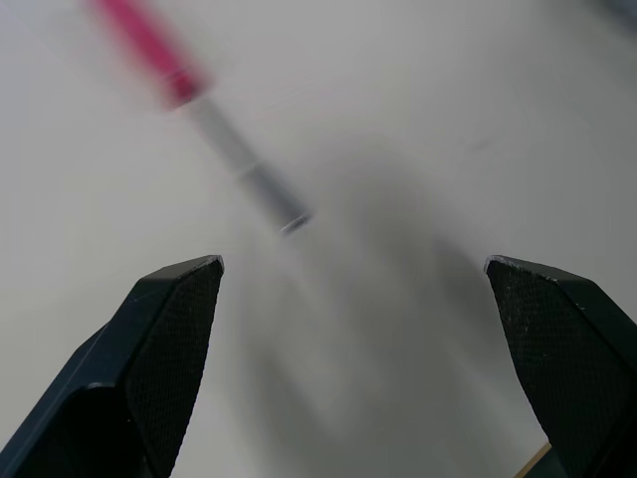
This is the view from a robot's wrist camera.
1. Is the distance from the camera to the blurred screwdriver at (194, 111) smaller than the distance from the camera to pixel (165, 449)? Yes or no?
No.
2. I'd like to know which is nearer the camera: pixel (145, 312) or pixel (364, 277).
Pixel (145, 312).
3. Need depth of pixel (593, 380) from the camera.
63 millimeters.
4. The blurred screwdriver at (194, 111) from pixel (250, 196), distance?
53 millimeters.
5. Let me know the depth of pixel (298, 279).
146 millimeters.
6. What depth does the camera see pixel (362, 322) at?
140 millimeters.
